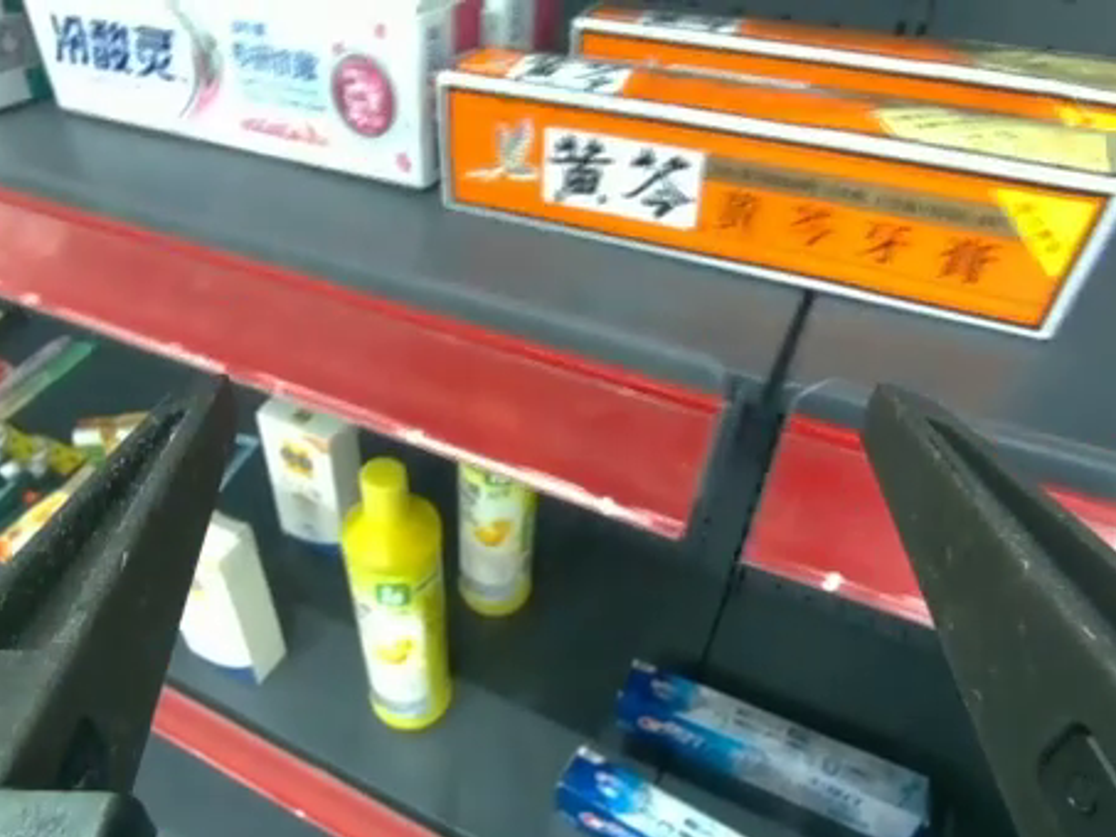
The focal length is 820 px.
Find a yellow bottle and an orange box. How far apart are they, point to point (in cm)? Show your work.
Yellow bottle: at (390, 525), depth ~ 45.9 cm
Orange box: at (1080, 89), depth ~ 24.7 cm
Gap in the image plane ~ 28.0 cm
Depth gap = 45.9 - 24.7 = 21.2 cm
Distance = sqrt(gap in the image plane**2 + depth gap**2) = sqrt(28.0**2 + 21.2**2) = 35.1 cm
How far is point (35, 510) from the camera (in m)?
0.723
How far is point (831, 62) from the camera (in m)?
0.271
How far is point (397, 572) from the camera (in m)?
0.467
